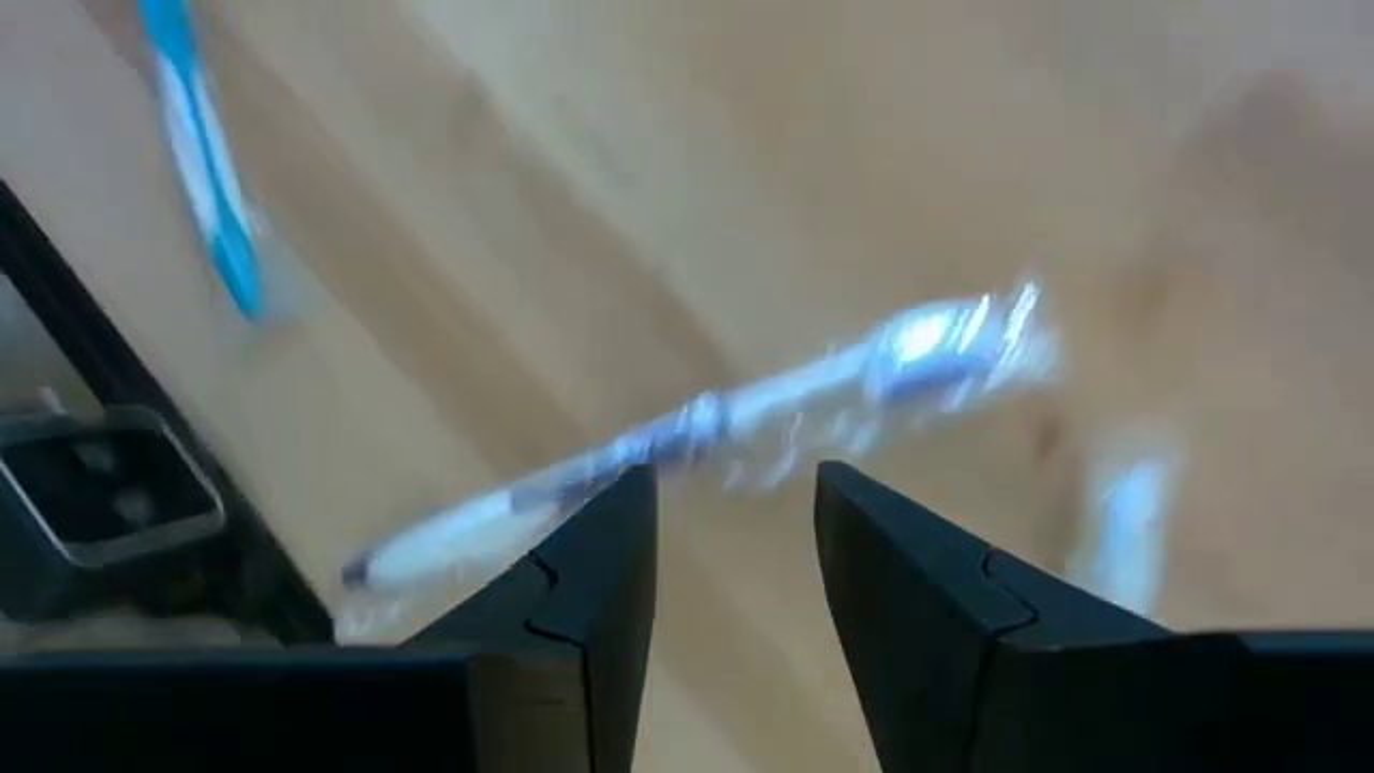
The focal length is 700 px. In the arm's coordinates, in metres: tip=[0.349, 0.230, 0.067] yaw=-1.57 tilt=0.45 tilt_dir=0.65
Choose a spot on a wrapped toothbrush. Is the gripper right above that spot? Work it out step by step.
Wrapped toothbrush: pixel (709, 419)
Spot straight below the gripper: (804, 448)
Offset right in the picture ≈ -0.025 m
Offset up in the picture ≈ 0.007 m
Picture right, in the arm's axes = (cos(yaw), sin(yaw)) = (cos(-1.57), sin(-1.57)) = (0.001, -1.000)
Picture up, in the arm's axes = (-sin(yaw), cos(yaw)) = (1.000, 0.001)
Move = offset right × picture right + offset up × picture up = -0.025 × (0.001, -1.000) + 0.007 × (1.000, 0.001) = (0.007, 0.025) m
Target = tip + move = (0.349, 0.230) + (0.007, 0.025) = (0.356, 0.255) m
Length of the move = √(0.007² + 0.025²) = 0.026 m
Lined up (within 0.02 m)? 0.026 ≥ 0.02, so no
